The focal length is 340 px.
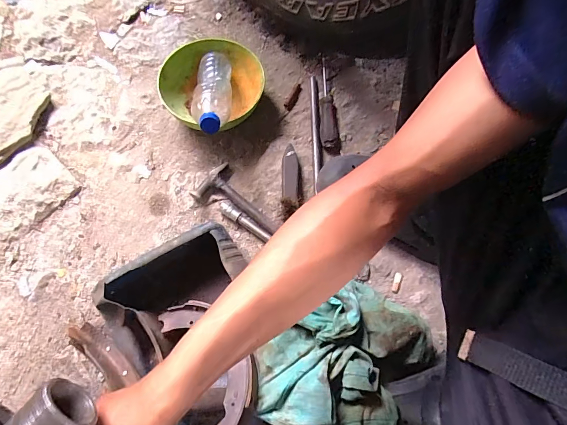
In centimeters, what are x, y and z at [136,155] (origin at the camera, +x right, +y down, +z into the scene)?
(-28.9, -11.2, 63.1)

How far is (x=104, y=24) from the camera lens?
68.4 centimetres

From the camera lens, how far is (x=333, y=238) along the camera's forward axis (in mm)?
278

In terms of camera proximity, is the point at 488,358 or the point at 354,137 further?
the point at 354,137

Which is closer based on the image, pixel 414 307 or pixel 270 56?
pixel 414 307

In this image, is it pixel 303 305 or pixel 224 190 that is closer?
pixel 303 305

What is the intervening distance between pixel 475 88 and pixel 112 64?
698 mm

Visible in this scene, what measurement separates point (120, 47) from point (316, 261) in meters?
0.669

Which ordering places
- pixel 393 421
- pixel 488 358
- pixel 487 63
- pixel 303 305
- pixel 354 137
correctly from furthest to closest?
pixel 354 137, pixel 393 421, pixel 488 358, pixel 303 305, pixel 487 63

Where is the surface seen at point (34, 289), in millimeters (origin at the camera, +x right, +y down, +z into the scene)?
(-436, 135, 547)

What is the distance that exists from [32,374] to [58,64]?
0.595m

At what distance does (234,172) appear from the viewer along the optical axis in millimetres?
640

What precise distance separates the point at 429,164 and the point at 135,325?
1.627 feet

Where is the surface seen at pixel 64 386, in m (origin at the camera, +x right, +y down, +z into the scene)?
(-0.143, 0.114, 0.207)

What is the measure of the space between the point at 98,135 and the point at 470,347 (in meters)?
0.679

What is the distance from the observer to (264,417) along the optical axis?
459mm

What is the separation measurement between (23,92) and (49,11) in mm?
216

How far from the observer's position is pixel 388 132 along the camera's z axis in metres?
0.681

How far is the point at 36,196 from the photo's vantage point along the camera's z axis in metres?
0.571

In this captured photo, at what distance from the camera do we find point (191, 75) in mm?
675

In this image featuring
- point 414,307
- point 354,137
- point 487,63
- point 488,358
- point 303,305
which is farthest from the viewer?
point 354,137

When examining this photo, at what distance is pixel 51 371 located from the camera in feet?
1.691

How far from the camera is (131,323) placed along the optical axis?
20.76 inches
